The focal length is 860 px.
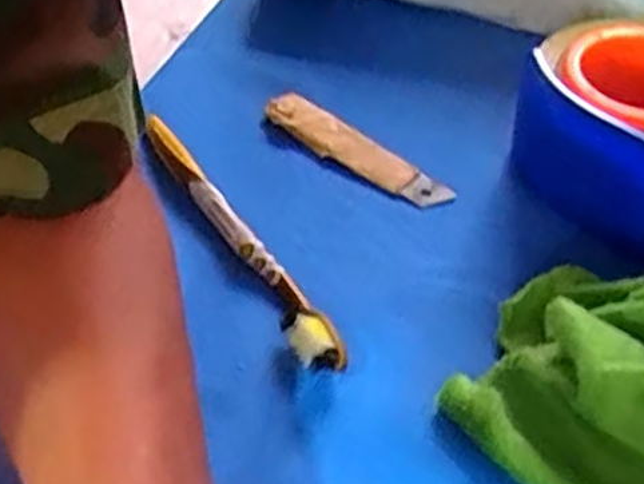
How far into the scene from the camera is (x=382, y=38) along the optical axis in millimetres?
507

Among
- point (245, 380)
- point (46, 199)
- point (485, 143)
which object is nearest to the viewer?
point (46, 199)

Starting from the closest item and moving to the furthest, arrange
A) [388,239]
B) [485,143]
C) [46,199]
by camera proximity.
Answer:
[46,199] < [388,239] < [485,143]

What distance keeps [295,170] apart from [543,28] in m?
0.16

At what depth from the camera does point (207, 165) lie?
0.42 m

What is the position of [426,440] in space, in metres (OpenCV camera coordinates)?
(0.040, 0.075, 0.324)

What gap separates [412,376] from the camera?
0.34 m

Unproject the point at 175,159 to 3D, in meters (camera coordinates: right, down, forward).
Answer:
(-0.071, -0.040, 0.422)

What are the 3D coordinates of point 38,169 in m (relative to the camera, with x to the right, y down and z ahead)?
(-0.098, -0.025, 0.300)

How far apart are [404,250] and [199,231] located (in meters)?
0.10

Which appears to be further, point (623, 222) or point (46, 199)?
point (623, 222)

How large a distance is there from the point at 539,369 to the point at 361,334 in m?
0.07

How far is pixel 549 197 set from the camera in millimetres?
409

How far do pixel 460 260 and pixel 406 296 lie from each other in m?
0.03

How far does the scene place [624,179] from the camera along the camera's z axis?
0.37 metres

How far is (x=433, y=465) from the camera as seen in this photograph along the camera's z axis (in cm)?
31.8

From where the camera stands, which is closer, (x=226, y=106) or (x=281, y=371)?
(x=281, y=371)

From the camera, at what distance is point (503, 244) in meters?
0.39

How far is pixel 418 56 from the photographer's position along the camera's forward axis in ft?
1.62

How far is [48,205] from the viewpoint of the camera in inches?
12.03

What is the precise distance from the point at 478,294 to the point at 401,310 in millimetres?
36

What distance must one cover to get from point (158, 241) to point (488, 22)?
0.850ft
